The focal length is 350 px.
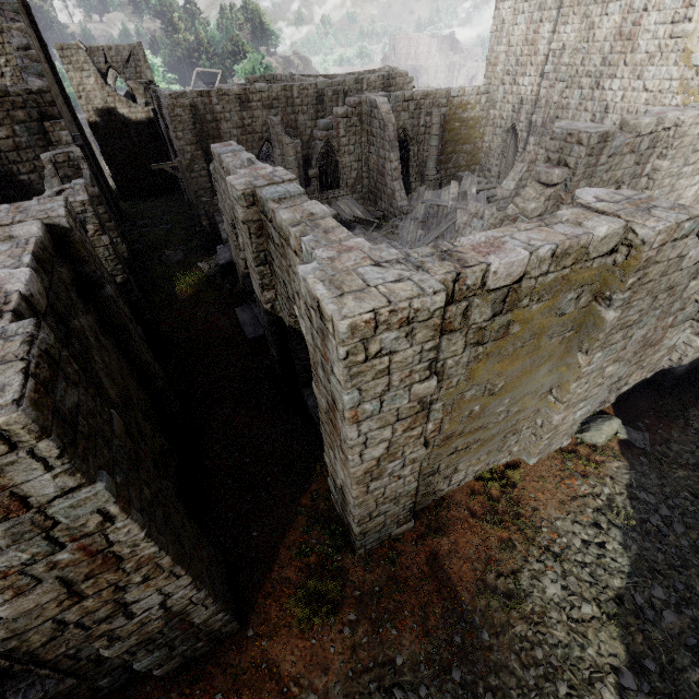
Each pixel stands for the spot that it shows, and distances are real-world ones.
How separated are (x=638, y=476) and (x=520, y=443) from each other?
283 centimetres

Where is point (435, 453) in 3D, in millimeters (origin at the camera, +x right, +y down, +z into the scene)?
(1622, 1974, 6613)

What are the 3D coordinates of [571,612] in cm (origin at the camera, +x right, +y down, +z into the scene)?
(399, 472, 628)

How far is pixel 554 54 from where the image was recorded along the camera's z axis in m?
19.2

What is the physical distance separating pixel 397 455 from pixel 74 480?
403 cm

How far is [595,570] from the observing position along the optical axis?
6.79m

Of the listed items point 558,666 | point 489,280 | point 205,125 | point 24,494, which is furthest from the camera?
point 205,125

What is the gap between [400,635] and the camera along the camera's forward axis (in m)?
6.27

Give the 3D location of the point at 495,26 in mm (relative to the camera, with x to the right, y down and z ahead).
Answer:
(9113, -20171, 21844)

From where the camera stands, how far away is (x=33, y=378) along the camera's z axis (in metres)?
2.70

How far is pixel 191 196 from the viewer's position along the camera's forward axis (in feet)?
62.8

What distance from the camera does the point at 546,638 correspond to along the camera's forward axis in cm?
606

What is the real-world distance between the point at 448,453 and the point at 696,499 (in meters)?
5.85

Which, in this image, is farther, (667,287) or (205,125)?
(205,125)

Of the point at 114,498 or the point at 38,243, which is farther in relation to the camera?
the point at 38,243

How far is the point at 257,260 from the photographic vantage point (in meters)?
7.90

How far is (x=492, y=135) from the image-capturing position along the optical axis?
82.0ft

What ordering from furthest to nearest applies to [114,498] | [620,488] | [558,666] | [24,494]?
[620,488], [558,666], [114,498], [24,494]

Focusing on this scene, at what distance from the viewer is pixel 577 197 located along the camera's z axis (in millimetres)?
5887

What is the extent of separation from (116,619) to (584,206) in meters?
8.71

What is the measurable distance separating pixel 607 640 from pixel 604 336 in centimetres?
521

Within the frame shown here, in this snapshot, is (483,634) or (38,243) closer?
(38,243)

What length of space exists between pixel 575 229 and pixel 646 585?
22.1ft
